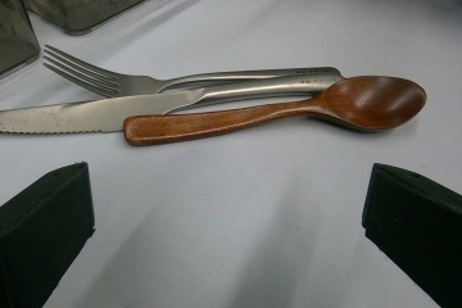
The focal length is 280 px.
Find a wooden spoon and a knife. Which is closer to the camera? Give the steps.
Wooden spoon: at (370, 103), depth ≈ 16.9 cm
Knife: at (95, 116), depth ≈ 14.8 cm
Compare the depths: 14.8 < 16.9
Closer to the camera: knife
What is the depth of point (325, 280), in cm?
11.6
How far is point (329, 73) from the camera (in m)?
0.196
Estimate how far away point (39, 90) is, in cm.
15.8
